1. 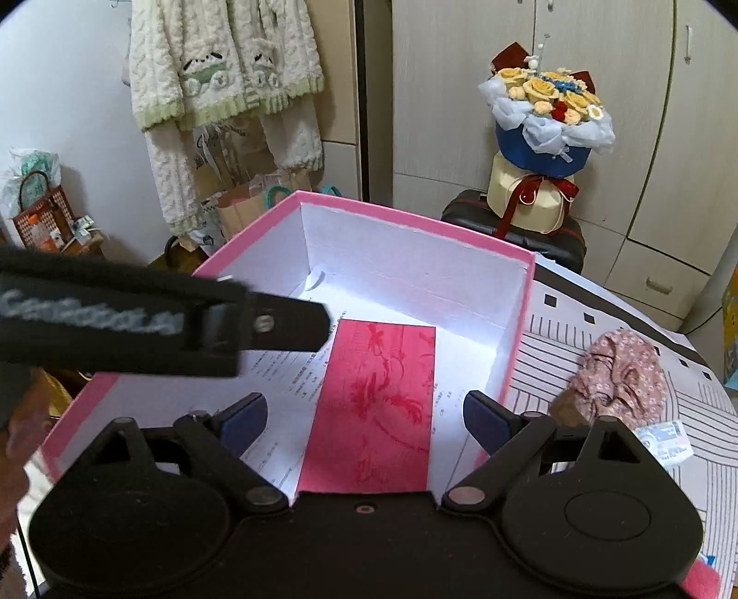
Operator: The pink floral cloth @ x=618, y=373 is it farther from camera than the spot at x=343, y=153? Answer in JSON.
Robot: {"estimate": false}
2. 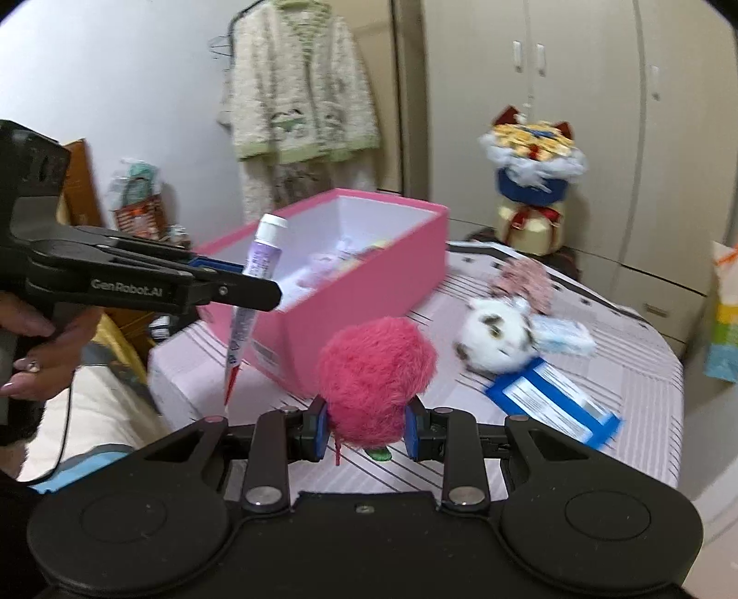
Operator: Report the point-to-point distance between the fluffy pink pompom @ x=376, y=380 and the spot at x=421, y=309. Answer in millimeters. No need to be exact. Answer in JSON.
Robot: {"estimate_mm": 344}
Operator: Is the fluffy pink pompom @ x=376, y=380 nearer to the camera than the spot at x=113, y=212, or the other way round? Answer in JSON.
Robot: {"estimate": "fluffy pink pompom @ x=376, y=380"}
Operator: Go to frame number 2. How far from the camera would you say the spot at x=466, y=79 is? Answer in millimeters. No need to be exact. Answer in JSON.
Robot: {"estimate_mm": 867}
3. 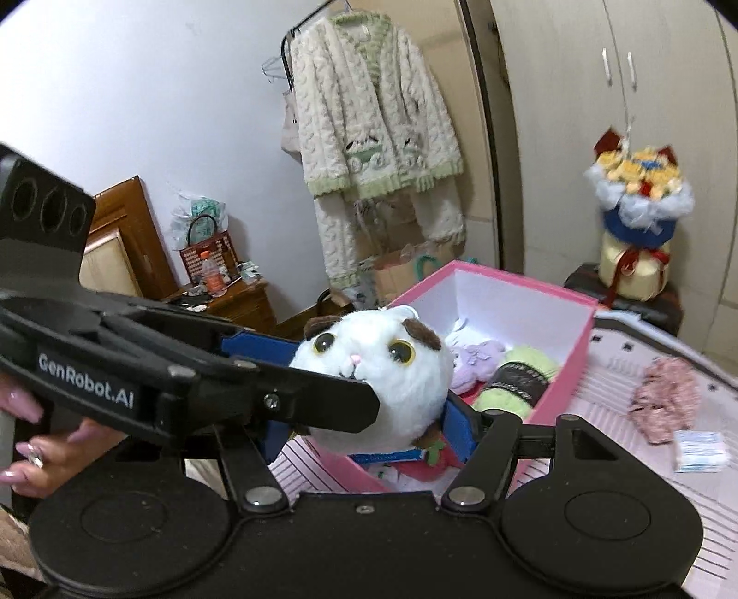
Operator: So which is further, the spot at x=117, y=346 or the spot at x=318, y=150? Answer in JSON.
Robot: {"estimate": "spot at x=318, y=150"}
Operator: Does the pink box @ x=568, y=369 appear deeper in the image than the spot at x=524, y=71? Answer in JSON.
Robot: {"estimate": false}
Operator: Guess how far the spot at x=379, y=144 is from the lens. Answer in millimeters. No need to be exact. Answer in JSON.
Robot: {"estimate_mm": 968}
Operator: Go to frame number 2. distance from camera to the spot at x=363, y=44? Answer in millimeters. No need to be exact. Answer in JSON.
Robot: {"estimate_mm": 1060}
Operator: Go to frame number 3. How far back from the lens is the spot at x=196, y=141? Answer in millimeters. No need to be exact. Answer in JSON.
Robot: {"estimate_mm": 1192}
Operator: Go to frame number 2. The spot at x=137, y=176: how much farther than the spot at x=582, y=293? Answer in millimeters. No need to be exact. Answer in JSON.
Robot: {"estimate_mm": 645}
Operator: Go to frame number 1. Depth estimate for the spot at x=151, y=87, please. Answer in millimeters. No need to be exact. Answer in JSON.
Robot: {"estimate_mm": 540}
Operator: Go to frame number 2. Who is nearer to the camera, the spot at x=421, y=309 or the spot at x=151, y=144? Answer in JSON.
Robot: {"estimate": "spot at x=421, y=309"}
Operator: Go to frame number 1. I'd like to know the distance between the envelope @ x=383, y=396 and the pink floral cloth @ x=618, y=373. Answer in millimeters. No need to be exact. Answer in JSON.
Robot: {"estimate_mm": 201}
